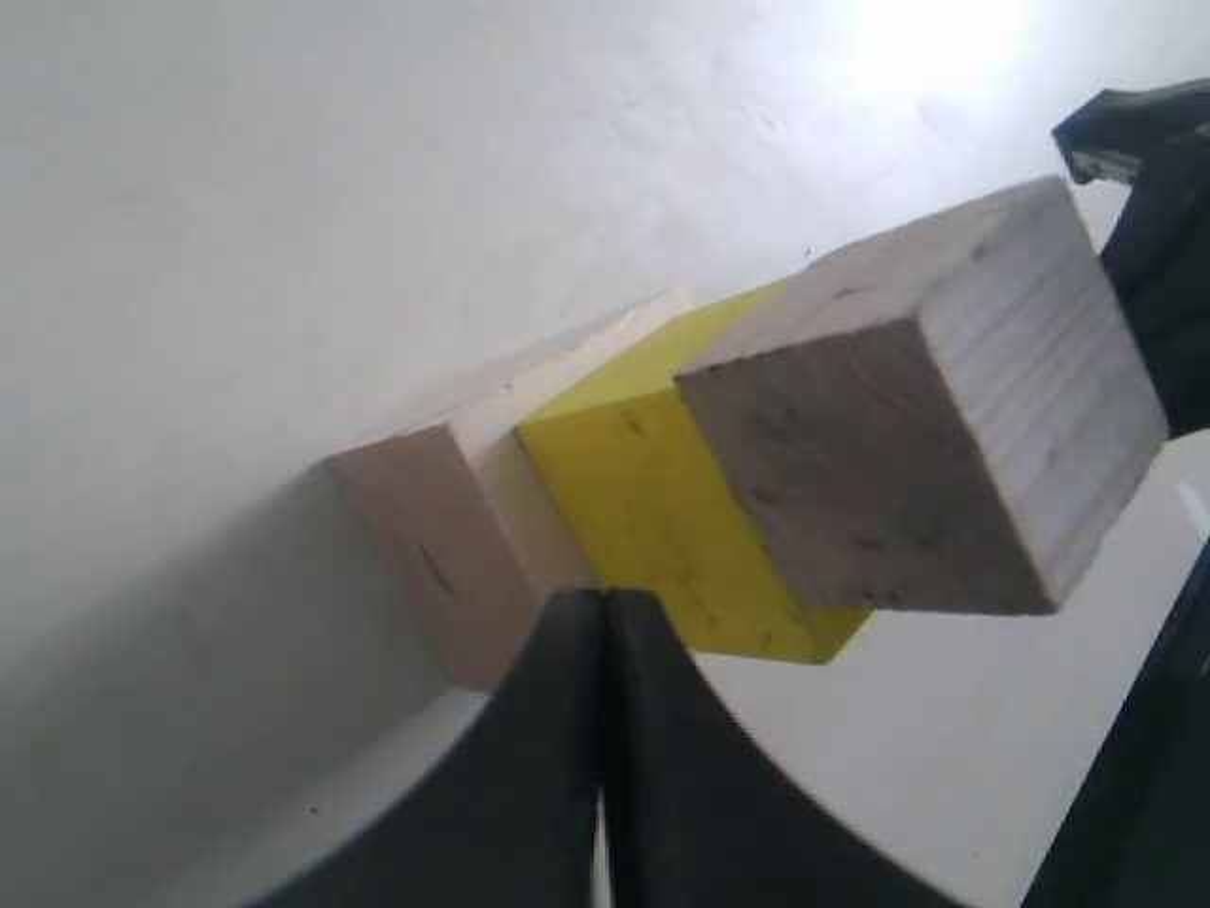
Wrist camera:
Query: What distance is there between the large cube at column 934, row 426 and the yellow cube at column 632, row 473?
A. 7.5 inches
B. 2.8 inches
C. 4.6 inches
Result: B
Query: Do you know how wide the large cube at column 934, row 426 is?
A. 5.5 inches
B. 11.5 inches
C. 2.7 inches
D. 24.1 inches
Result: C
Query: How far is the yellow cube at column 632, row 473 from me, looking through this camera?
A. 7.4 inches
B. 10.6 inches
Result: A
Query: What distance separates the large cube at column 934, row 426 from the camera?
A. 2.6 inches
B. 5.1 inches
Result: B
